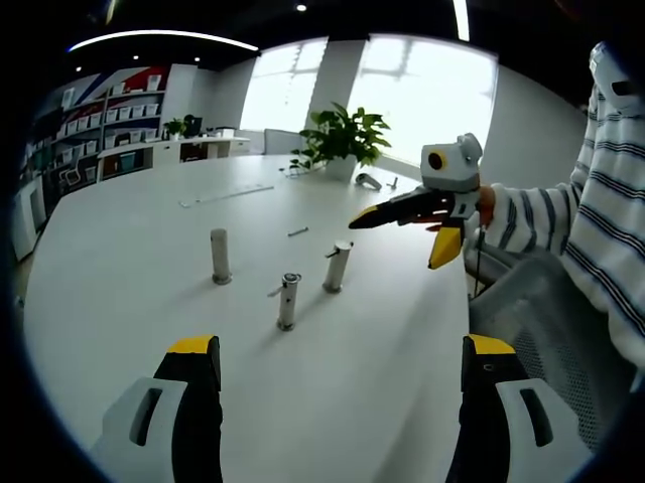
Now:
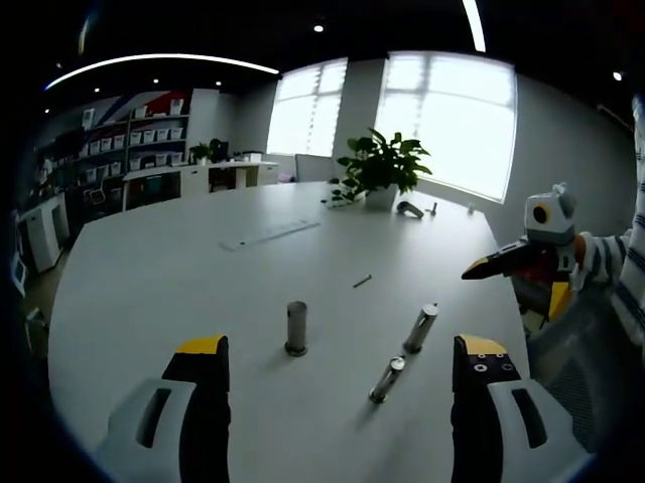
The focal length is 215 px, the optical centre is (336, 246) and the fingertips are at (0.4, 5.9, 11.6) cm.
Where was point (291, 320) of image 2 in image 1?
[214, 247]
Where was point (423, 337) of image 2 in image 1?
[340, 277]
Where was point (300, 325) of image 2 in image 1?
[223, 253]
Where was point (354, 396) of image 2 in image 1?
[263, 322]
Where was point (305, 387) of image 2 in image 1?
[221, 310]
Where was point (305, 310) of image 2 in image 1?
[226, 235]
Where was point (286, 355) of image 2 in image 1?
[212, 283]
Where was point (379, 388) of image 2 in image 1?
[282, 314]
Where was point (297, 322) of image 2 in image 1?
[219, 246]
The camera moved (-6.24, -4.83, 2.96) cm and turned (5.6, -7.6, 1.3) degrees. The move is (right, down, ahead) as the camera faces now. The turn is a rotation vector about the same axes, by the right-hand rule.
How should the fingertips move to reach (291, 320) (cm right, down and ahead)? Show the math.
Same point in image 1: (214, 247)
Lens distortion: too large to triangulate
Estimated depth: about 19.3 cm
Right of the camera: about -4.3 cm
Down from the camera: about 7.1 cm
From the fingertips = (right, down, depth) - fingertips = (-4.3, 7.1, 19.3) - (0.4, 5.9, 11.6) = (-4.7, 1.2, 7.7) cm
Between the fingers? no
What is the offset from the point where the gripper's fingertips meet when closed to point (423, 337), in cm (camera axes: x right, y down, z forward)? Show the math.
Same point in image 1: (340, 277)
Lens distortion: too large to triangulate
Estimated depth: about 22.0 cm
Right of the camera: about 10.2 cm
Down from the camera: about 10.6 cm
From the fingertips = (right, down, depth) - fingertips = (10.2, 10.6, 22.0) - (0.4, 5.9, 11.6) = (9.8, 4.7, 10.4) cm
Between the fingers? no
